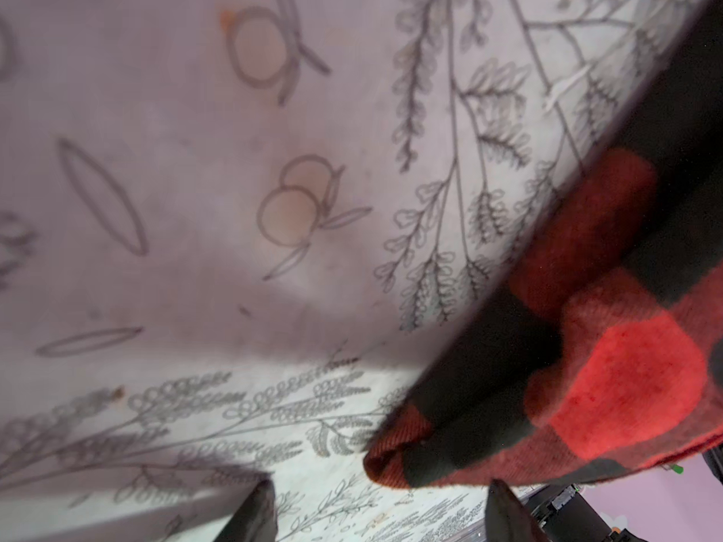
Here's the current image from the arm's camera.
The 3D distance between point 651,80 and point 296,473 comes to 12.3 cm.
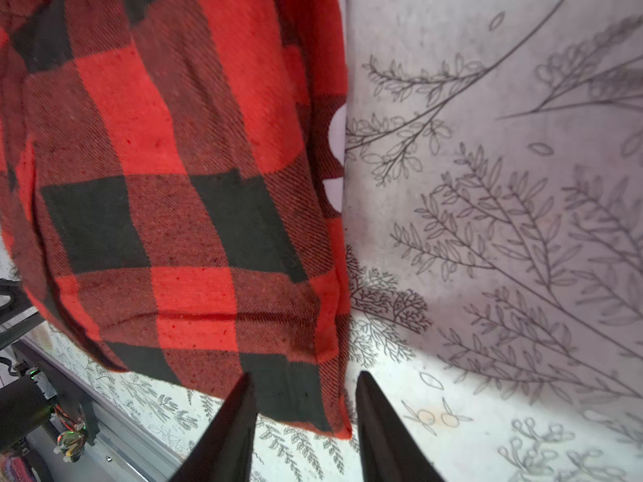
The 3D distance between point 488,360 and point 563,336 comes to 2.3 cm.
